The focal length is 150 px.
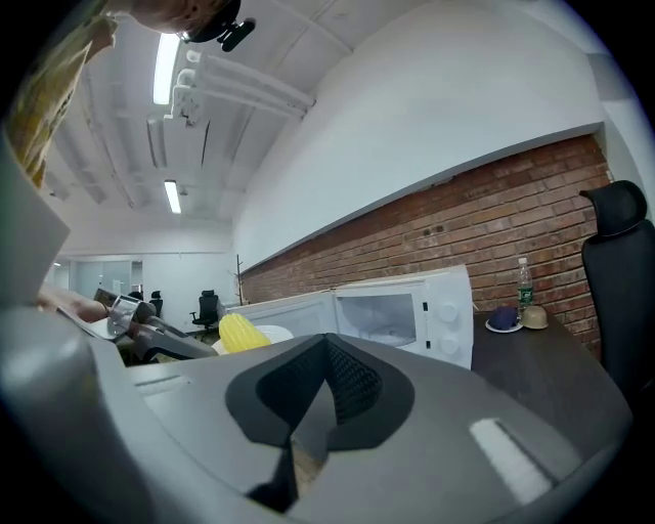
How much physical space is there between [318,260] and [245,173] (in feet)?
7.87

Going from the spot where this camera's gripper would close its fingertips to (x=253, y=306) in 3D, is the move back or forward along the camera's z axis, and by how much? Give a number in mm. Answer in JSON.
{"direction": "forward", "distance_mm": 293}

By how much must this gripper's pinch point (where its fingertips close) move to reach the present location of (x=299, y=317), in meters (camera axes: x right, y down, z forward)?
(-0.088, 0.137, 0.373)

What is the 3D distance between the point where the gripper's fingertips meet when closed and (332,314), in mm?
468

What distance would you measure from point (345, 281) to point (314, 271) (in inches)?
15.10

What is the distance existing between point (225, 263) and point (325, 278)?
11.991 feet

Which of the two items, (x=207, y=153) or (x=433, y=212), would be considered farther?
(x=207, y=153)

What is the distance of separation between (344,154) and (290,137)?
1.06 meters

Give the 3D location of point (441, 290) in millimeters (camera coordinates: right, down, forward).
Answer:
(238, 65, 280)

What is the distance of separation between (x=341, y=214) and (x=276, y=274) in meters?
1.44

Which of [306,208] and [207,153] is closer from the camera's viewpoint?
[306,208]

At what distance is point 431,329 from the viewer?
30.2 centimetres

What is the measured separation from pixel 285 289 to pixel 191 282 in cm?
311.4

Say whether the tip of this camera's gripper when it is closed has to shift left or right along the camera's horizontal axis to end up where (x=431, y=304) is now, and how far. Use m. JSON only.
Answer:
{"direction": "right", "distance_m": 0.235}

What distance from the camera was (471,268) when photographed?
22.59 inches

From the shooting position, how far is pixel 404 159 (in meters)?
0.66

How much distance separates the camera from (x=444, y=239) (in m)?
0.67

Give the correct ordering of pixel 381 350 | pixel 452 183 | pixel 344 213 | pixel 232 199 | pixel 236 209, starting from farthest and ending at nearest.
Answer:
pixel 236 209
pixel 232 199
pixel 344 213
pixel 452 183
pixel 381 350

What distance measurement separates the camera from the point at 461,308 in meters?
0.25

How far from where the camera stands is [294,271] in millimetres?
1724

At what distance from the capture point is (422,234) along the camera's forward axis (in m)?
0.75

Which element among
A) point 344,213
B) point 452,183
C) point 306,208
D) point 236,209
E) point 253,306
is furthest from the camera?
point 236,209

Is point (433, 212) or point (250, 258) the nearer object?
point (433, 212)

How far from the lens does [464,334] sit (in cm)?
24.0

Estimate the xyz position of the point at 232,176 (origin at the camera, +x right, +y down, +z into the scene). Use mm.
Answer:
(-1800, -1555, 2429)

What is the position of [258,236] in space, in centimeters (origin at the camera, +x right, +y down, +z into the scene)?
(-107.5, -34.2, 223.3)

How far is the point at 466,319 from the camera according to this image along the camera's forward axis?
0.24 m
